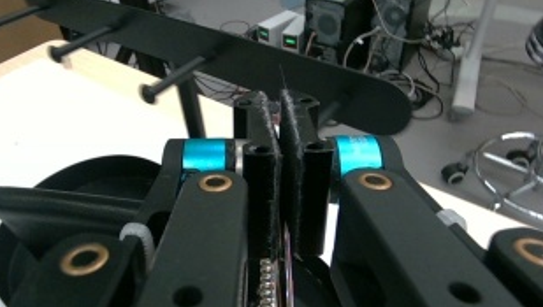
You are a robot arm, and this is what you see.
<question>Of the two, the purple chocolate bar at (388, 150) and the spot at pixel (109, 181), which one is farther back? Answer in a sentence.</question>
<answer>I can't see the purple chocolate bar here.</answer>
